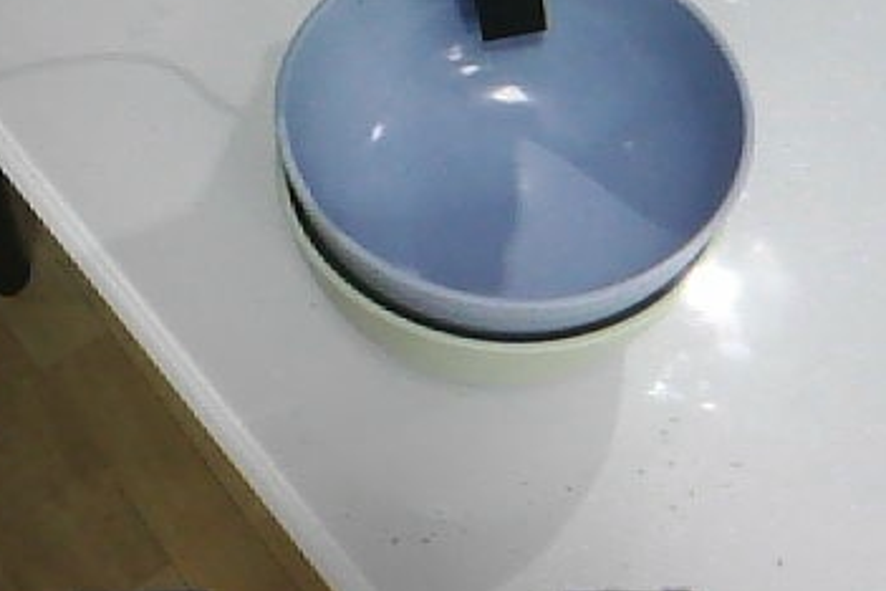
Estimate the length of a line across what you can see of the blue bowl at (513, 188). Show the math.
Physical size ≈ 13.1 cm
Edges: (278, 138), (745, 138)
Apparent size = 745 − 278 = 467 px
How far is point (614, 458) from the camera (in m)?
0.391
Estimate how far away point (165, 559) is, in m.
1.186
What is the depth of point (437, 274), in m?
0.383
